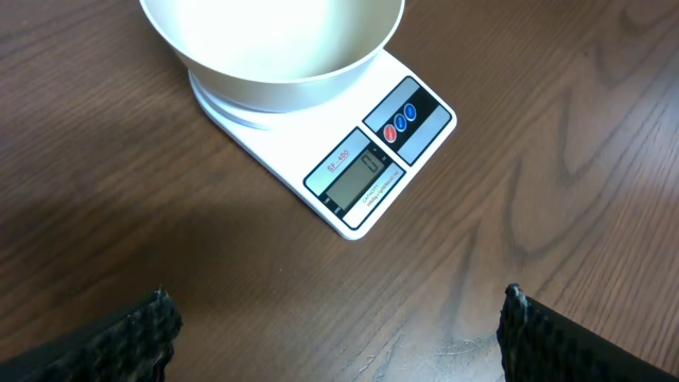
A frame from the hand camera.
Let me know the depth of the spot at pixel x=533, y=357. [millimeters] That's 84 millimeters.
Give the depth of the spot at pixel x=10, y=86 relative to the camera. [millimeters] Close to 276 millimeters.
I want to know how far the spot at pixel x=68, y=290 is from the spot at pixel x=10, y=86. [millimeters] Around 178 millimeters.
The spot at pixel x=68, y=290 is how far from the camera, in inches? Maybe 9.2 inches.
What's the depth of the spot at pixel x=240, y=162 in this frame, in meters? Looks like 0.280 meters.
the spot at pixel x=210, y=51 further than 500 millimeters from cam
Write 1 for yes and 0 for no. 0
